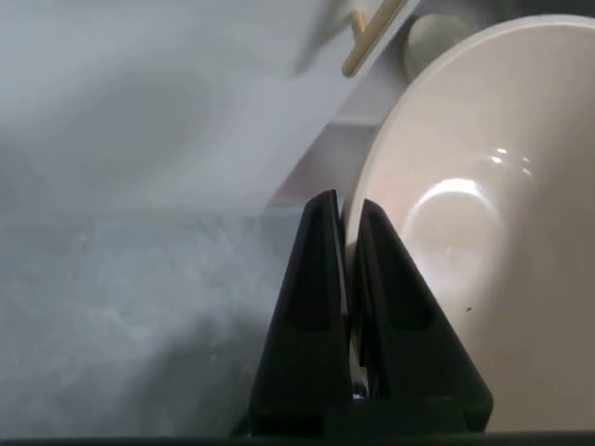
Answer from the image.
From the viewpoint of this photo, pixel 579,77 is 0.132 m away.
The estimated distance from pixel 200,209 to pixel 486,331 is 0.523 m.
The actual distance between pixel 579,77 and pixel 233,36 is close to 0.190 m.
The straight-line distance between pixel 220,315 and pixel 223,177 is 0.328 m.
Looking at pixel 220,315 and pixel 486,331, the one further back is pixel 220,315.
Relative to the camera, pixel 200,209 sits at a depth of 0.629 m.
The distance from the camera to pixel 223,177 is 0.506 m.
